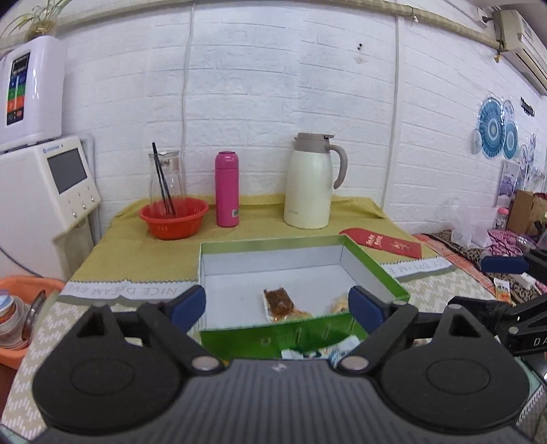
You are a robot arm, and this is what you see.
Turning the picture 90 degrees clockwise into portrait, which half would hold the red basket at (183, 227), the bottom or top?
Top

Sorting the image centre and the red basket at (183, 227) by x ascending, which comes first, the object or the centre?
The object

